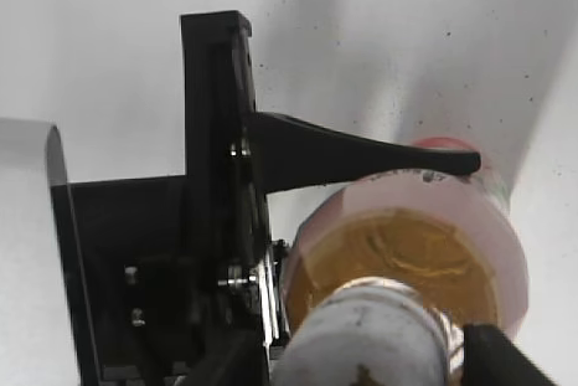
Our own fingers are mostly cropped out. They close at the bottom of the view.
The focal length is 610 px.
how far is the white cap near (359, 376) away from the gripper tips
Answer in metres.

0.029 meters.

